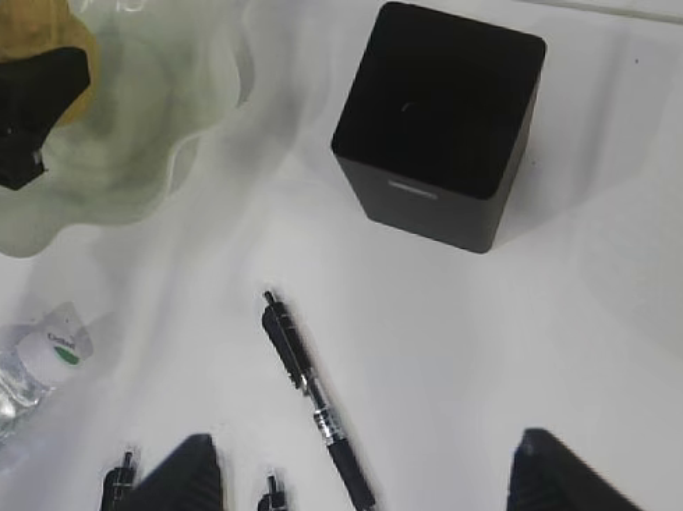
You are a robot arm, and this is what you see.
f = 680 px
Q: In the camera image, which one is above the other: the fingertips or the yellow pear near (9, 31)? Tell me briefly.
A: In the camera image, the yellow pear near (9, 31) is above the fingertips.
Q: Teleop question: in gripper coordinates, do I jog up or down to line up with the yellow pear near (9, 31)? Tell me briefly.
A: You'd move up.
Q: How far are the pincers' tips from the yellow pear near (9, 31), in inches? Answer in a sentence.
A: The gap from the gripper tips to the yellow pear near (9, 31) is around 10.9 inches.
